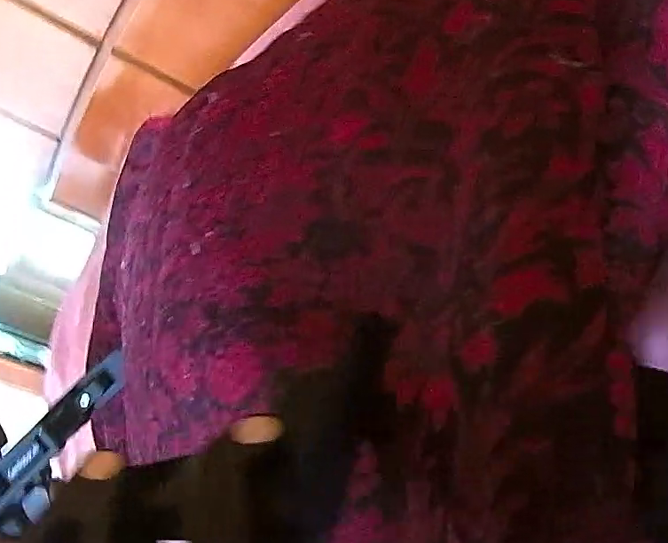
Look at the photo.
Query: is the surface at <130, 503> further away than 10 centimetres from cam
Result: no
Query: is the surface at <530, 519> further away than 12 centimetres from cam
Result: no
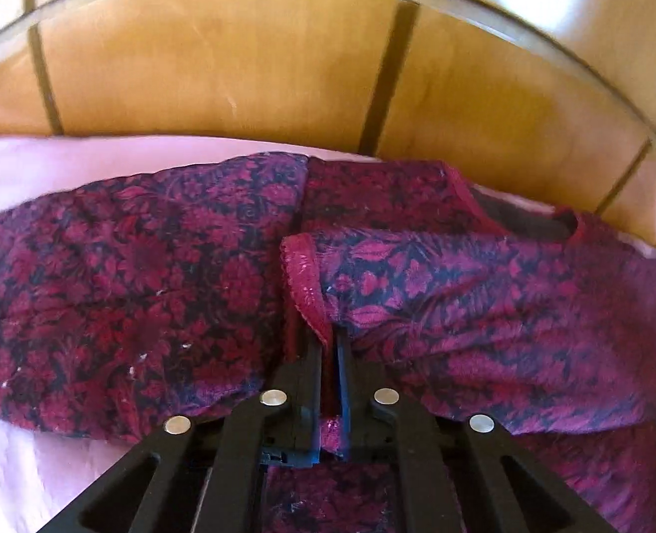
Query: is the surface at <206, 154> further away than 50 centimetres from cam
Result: no
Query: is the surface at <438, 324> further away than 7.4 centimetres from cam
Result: yes
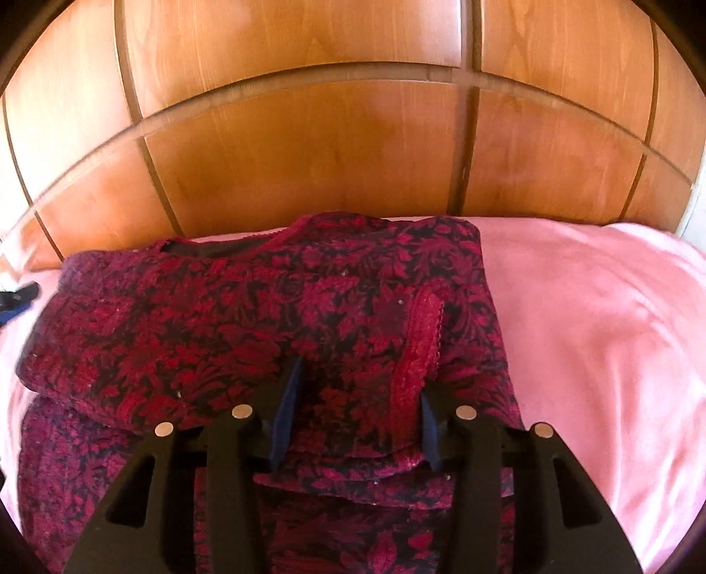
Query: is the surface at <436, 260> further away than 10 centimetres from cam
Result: yes
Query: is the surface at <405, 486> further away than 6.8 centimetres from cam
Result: yes
